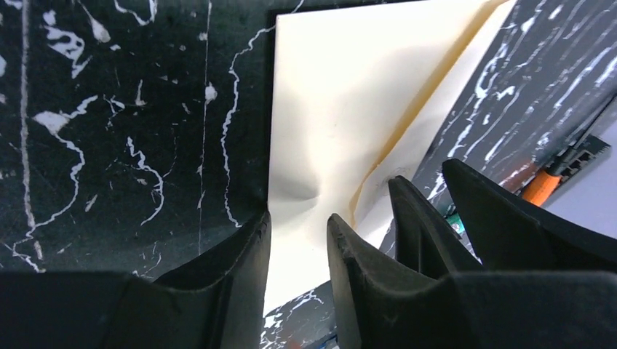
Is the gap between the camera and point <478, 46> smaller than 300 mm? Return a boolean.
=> True
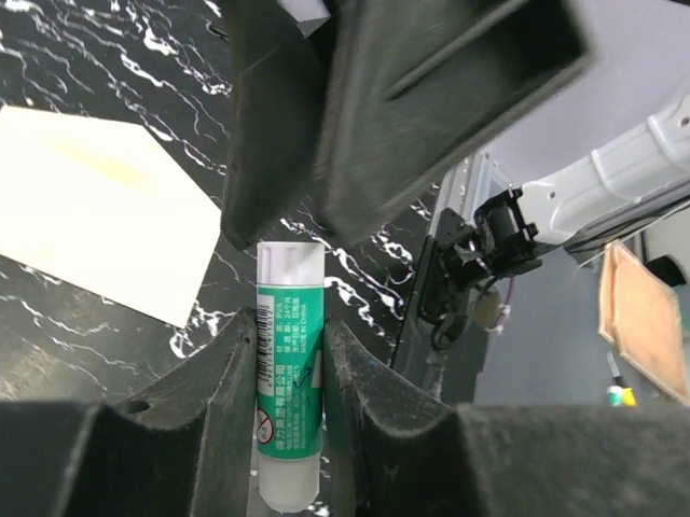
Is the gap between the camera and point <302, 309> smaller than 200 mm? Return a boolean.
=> True
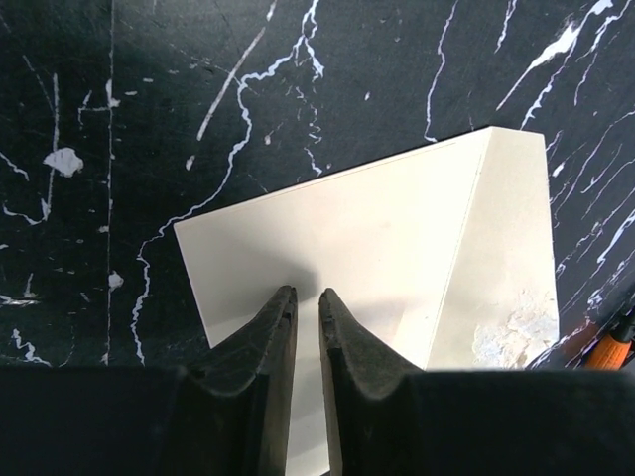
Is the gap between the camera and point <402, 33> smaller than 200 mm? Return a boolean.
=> True
